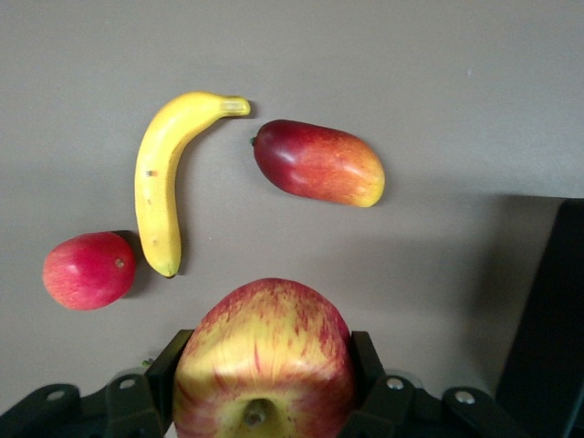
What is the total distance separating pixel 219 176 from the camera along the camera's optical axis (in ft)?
1.177

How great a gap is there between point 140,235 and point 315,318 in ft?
0.872

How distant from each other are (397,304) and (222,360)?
0.917 feet

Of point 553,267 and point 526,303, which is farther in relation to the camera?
point 526,303

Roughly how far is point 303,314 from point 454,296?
27.6 cm

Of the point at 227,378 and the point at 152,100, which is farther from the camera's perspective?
the point at 152,100

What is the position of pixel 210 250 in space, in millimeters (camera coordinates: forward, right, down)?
(371, -89, 29)

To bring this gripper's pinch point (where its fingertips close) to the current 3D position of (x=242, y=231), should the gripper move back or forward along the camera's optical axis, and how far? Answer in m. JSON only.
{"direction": "forward", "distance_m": 0.200}

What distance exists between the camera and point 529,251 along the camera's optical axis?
0.339 metres

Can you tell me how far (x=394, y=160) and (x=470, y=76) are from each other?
100 millimetres

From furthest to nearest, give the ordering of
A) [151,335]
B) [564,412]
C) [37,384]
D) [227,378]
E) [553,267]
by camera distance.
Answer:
1. [37,384]
2. [151,335]
3. [553,267]
4. [564,412]
5. [227,378]

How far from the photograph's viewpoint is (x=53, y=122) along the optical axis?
36.7cm

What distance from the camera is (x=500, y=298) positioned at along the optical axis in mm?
349

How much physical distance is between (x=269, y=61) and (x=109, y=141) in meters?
0.184

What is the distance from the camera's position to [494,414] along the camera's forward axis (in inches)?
3.75

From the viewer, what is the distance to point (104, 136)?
364mm

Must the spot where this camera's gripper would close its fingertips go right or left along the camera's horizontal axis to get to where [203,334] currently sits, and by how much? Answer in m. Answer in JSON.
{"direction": "left", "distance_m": 0.023}

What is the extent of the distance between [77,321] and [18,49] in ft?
0.967

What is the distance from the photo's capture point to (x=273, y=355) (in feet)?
0.374

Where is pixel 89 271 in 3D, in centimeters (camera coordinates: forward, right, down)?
(31.7, -18.5, 4.4)

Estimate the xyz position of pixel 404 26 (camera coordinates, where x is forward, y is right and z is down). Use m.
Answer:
(0.320, 0.100, -0.180)

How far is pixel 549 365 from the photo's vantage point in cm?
29.1

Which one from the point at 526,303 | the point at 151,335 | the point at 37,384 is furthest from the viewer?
the point at 37,384

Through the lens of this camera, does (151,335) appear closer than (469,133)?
No

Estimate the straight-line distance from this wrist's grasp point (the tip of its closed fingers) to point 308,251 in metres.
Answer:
0.201

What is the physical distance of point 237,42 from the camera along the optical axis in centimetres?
33.7

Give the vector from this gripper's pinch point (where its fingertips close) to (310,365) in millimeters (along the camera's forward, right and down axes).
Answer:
(-49, 15, -16)
